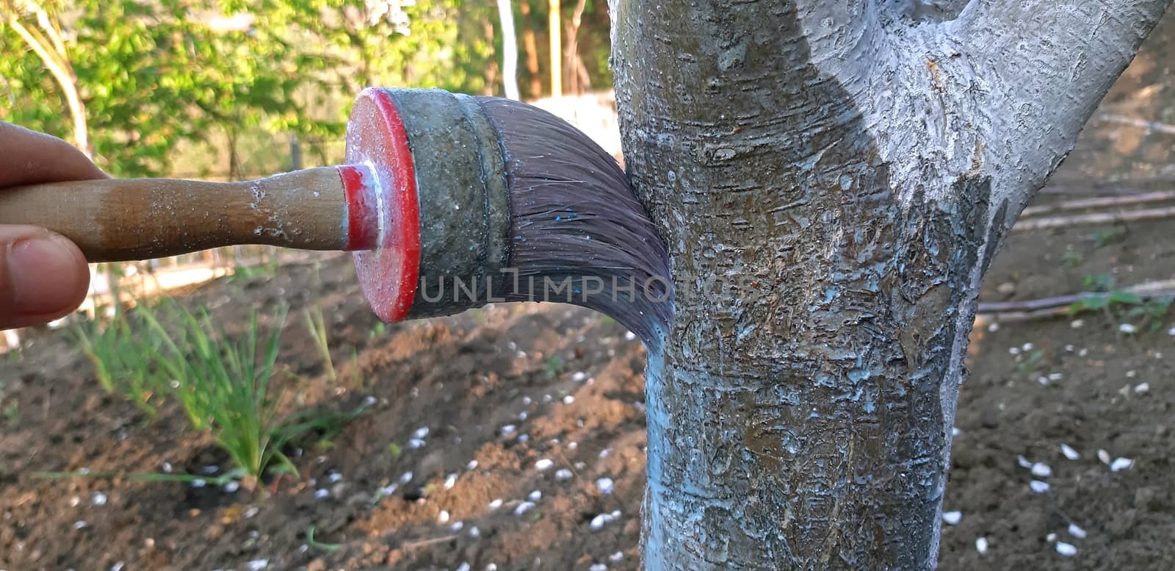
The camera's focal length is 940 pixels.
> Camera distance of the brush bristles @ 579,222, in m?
About 0.247 meters.
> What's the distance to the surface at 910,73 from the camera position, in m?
About 0.239 meters.
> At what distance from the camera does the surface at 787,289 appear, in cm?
About 23.7 centimeters.
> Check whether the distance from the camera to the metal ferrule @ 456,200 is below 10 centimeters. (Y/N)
N.
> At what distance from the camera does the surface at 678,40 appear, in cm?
About 22.2 centimeters.
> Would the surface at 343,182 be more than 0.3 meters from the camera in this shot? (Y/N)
N.
